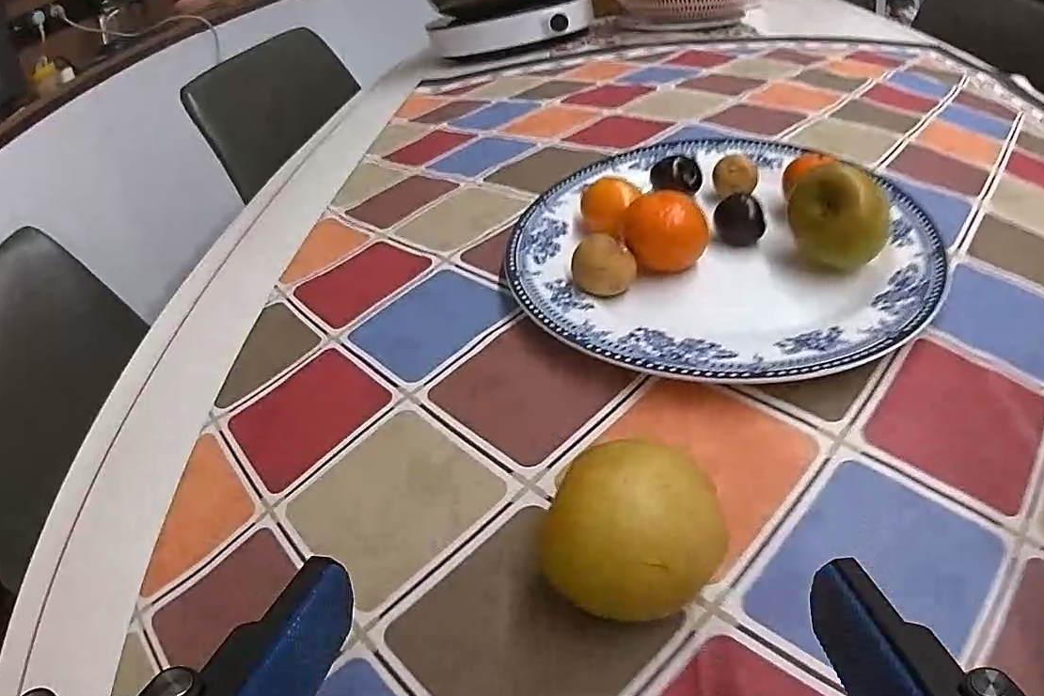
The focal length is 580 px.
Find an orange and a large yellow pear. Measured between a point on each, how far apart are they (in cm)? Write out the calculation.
Orange: pixel (663, 222), depth: about 24.3 cm
Large yellow pear: pixel (632, 532), depth: about 13.2 cm
Offset across the image: about 11.2 cm
Depth offset = 24.3 - 13.2 = 11.1 cm
Total distance = sqrt(offset across the image^2 + depth offset^2) = sqrt(11.2^2 + 11.1^2) = 15.8 cm
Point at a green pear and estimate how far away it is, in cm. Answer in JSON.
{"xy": [835, 205], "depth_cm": 22.1}
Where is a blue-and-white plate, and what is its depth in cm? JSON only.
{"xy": [752, 316], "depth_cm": 23.3}
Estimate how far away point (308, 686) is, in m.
0.086
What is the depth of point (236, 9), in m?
1.009
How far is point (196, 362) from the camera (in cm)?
29.0
